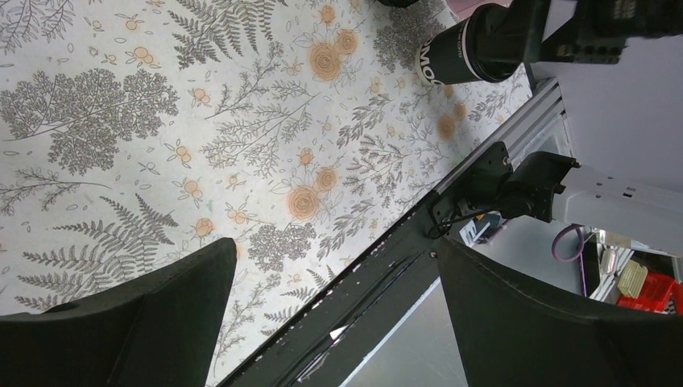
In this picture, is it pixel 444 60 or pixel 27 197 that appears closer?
pixel 27 197

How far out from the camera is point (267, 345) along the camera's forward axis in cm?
41.3

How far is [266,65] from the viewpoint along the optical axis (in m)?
0.382

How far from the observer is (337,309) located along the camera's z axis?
1.500 ft

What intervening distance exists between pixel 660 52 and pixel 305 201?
0.608 m

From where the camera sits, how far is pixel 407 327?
0.522 meters

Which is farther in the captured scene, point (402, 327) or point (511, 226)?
point (511, 226)

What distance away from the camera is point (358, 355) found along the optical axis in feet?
1.568

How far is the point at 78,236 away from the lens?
307 mm

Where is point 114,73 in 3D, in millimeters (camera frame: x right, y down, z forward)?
(-208, -112, 311)

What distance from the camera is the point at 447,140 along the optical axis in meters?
0.537

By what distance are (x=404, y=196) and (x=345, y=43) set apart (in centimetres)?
22.1

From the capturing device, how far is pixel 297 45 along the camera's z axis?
15.67 inches

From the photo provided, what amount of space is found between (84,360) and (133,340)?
1.4cm

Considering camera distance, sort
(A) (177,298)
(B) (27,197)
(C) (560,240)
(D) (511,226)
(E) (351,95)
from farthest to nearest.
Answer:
(C) (560,240) → (D) (511,226) → (E) (351,95) → (B) (27,197) → (A) (177,298)

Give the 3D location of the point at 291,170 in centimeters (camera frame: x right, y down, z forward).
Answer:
(-6.0, -3.1, 40.8)

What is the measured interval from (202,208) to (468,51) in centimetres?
34.5
